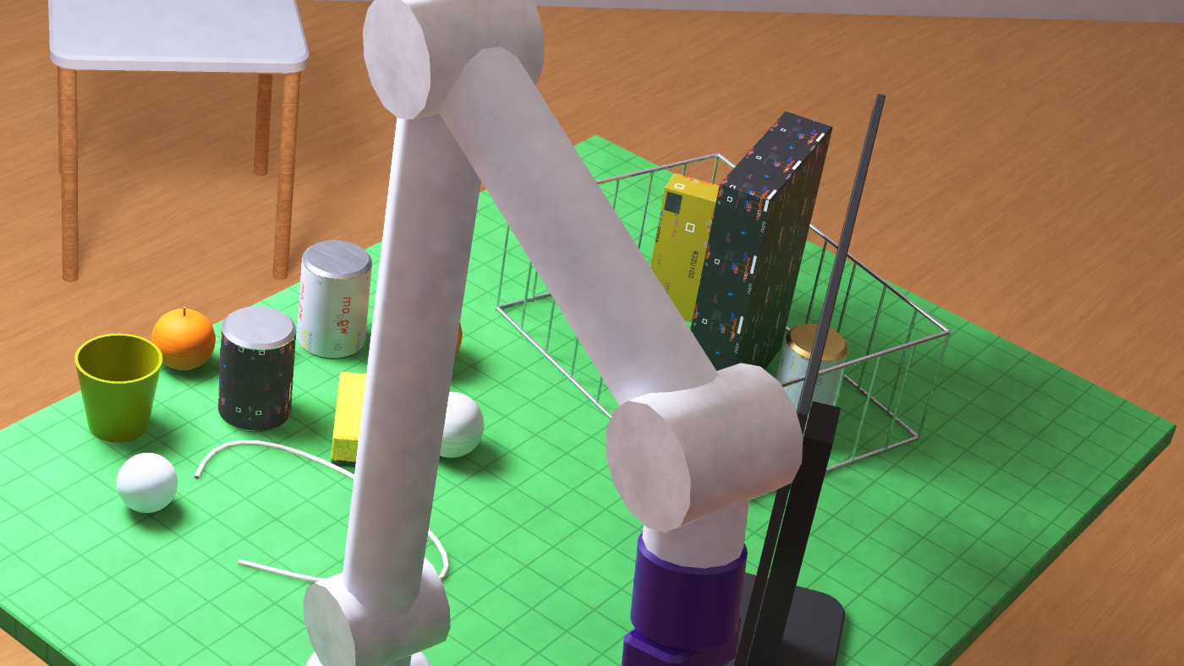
The actual distance between the cup located at [118, 384] and the ball located at [147, 483] is close to 0.1 metres.
Of the ball located at [147, 483] and pixel [856, 270], the lower depth value goes to the ball located at [147, 483].
The cup located at [118, 384] has a depth from the camera of 1.9 metres.
From the lens, the can located at [256, 368] is about 2.0 metres away.
Seen from the camera, pixel [311, 289] lies at a depth of 2.1 metres.
Along the camera's viewing axis, pixel [342, 377] is 2.1 metres out.
